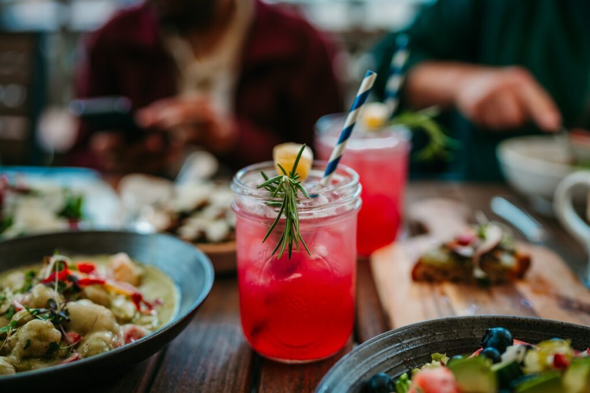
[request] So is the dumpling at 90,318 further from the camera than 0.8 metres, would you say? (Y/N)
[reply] N
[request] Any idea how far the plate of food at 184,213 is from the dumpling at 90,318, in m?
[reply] roughly 0.222 metres
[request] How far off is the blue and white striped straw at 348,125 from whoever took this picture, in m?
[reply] roughly 0.532 metres
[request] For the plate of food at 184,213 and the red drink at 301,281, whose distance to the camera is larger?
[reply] the plate of food
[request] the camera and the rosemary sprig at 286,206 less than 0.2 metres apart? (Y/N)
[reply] N
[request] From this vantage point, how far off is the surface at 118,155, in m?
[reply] roughly 1.061 metres
